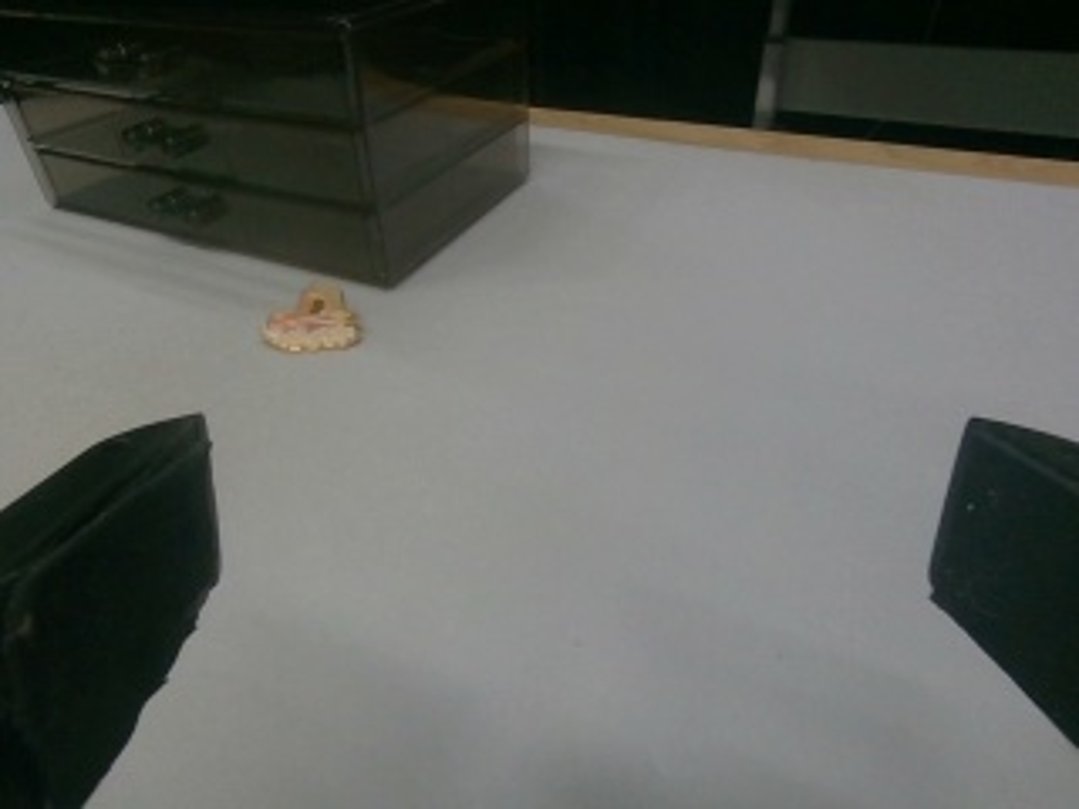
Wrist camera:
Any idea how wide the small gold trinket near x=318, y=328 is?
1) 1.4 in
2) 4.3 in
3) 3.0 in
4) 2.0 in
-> 1
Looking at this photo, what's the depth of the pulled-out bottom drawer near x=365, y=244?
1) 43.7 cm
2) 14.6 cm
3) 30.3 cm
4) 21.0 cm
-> 3
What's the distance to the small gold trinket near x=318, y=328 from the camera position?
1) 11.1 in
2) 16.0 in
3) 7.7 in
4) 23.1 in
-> 1
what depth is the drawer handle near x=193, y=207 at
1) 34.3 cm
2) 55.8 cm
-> 1
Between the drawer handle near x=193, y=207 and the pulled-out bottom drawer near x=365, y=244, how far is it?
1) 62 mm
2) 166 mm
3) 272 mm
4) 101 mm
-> 4
